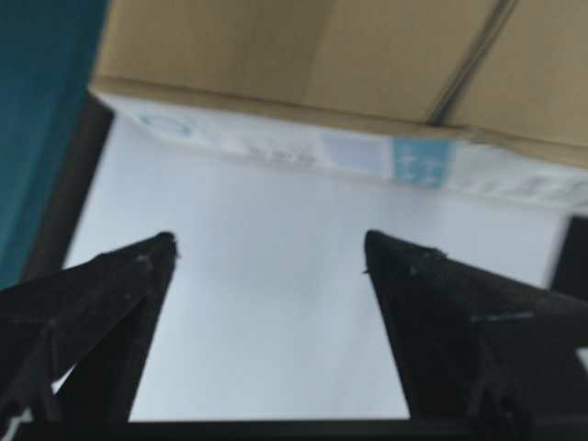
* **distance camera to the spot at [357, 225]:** 0.30 m
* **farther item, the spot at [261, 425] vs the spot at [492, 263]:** the spot at [492, 263]
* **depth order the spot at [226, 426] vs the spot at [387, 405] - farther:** the spot at [387, 405]
